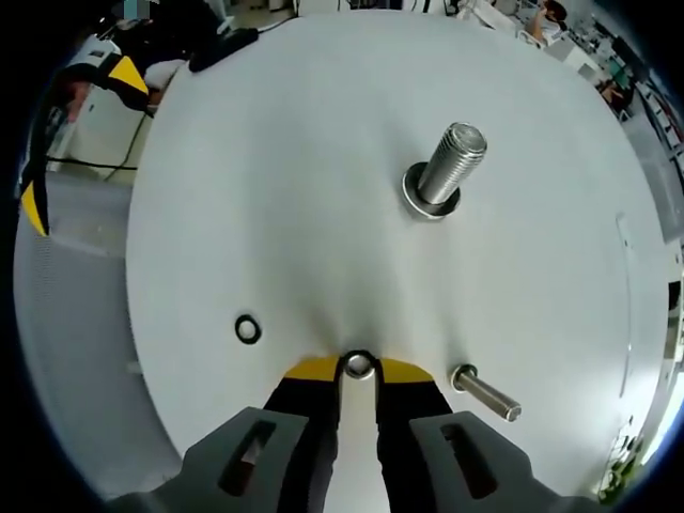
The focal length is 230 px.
### How far from the loose washer at pixel (247, 328) is the small bolt at pixel (487, 391)?
0.139 metres

### Tell me whether the loose washer at pixel (247, 328) is closer to the camera than the small bolt at pixel (487, 391). Write 1 for yes and 0 for no.
0

### Estimate how far point (165, 252) lies from point (388, 294) in the physical scene.
0.169 metres

### Tell me if point (388, 72) is farther away than point (498, 280). Write 1 for yes and 0 for no.
1

